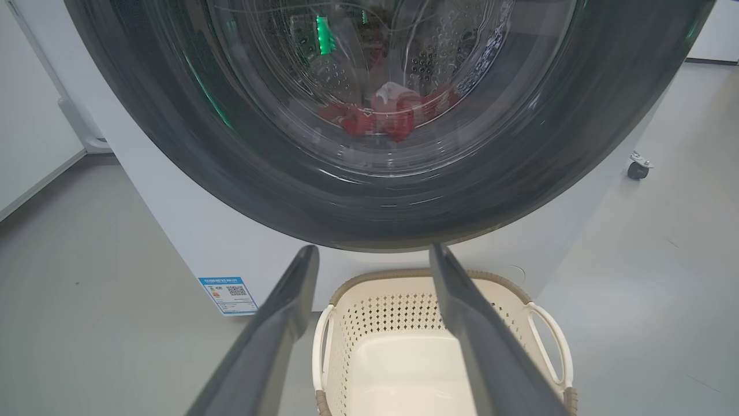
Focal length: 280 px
As far as I can tell, the surface at (587,30) is 23 centimeters from the camera.
The small blue label located at (228,294) lies at roughly 44 centimeters from the camera.
The depth at the surface at (548,225) is 39 centimeters.
Looking at the surface at (563,54) and the surface at (108,24), the one further back is the surface at (563,54).
From the lens, the surface at (471,254) is about 43 centimeters away.
